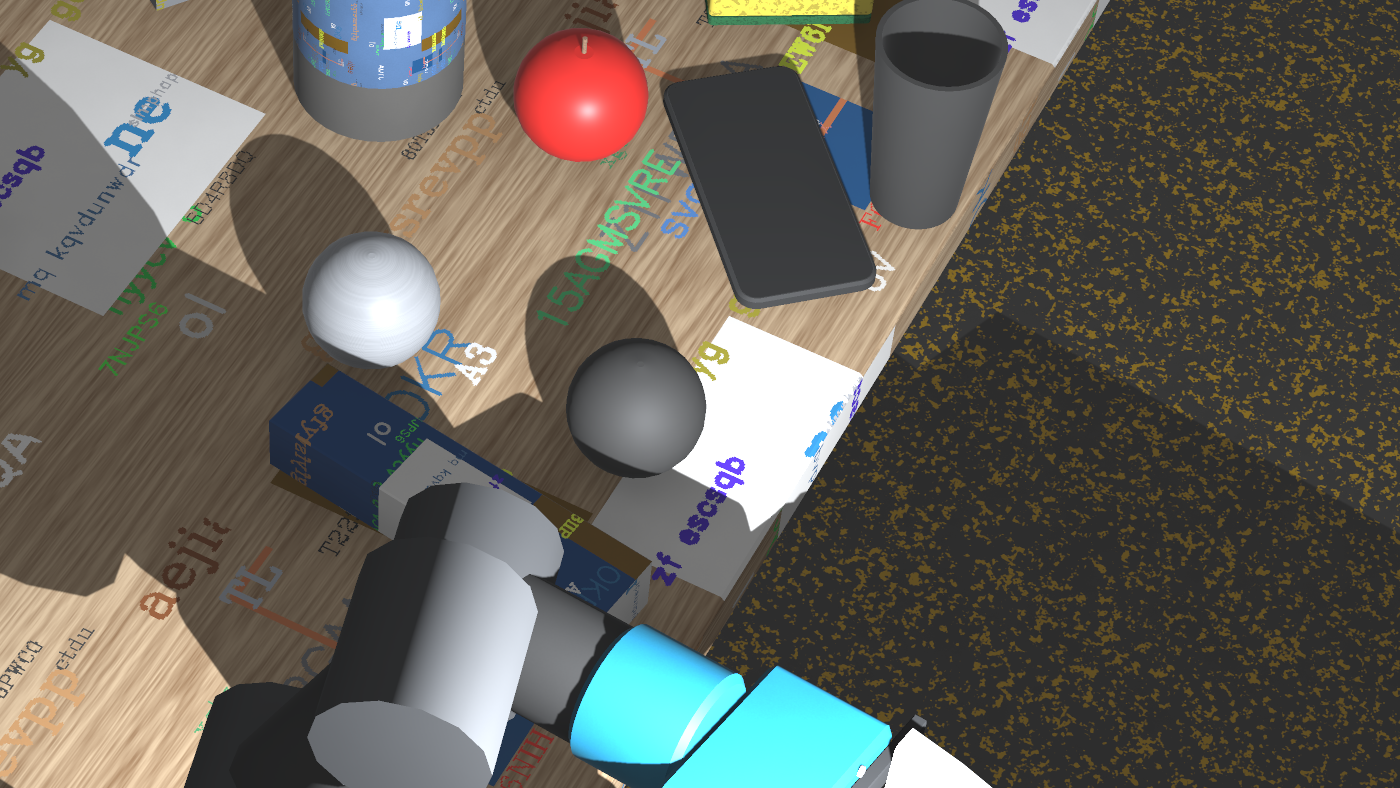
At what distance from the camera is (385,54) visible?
186.7 centimetres

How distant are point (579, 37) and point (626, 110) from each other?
45 millimetres

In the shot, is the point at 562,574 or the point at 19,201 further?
the point at 19,201

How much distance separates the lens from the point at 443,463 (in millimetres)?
1751

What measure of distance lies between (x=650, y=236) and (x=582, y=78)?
0.286ft

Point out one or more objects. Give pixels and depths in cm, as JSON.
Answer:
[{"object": "cup", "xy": [930, 105], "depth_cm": 182.4}, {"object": "phone", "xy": [768, 187], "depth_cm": 190.8}]

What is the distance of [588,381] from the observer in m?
1.761

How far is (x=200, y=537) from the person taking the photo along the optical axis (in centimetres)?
175.7

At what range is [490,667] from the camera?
1350 mm

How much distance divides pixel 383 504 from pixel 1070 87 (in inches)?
51.41

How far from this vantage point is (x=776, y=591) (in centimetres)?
262.2

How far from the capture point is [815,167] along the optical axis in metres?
1.919

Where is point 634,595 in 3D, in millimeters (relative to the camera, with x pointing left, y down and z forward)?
(30, 93, 1730)

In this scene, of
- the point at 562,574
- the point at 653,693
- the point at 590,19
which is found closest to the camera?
the point at 653,693

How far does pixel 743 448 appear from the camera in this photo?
71.43 inches

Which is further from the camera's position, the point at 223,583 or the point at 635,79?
the point at 635,79

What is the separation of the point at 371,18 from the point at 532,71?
89 millimetres

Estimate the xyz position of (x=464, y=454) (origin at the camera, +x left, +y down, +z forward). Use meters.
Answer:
(0.110, 0.028, 1.755)
